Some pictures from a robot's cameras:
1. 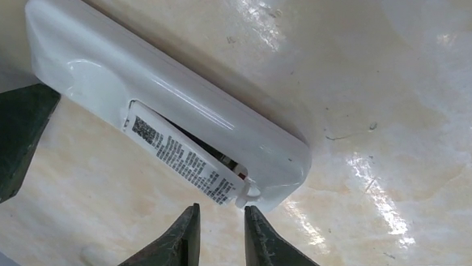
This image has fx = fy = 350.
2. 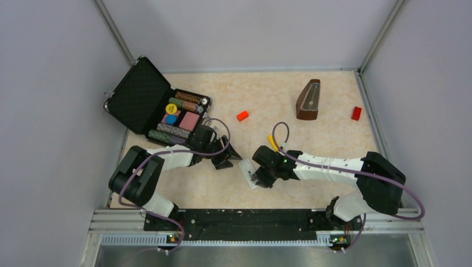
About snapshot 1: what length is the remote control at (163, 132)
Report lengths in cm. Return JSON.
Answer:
{"answer_cm": 12.8}
